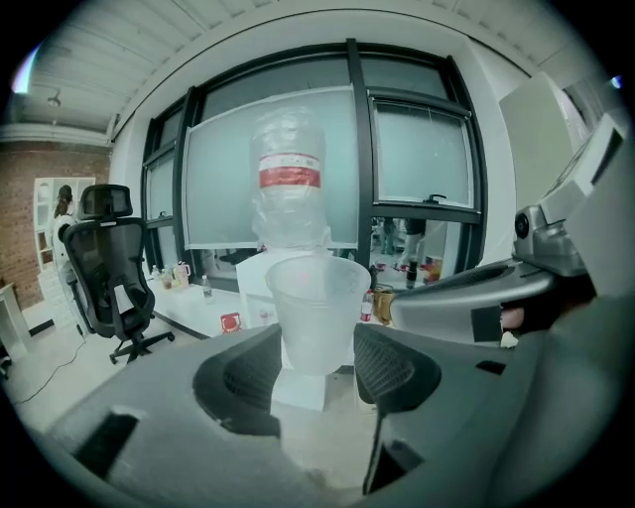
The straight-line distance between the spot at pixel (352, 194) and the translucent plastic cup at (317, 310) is 95.5 centimeters.
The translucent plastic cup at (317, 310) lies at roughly 7.5 centimeters from the camera.
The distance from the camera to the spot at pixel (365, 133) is 76.1 centimeters.
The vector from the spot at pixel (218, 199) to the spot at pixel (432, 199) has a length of 162.3 centimeters.
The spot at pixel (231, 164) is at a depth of 100.7 centimeters.
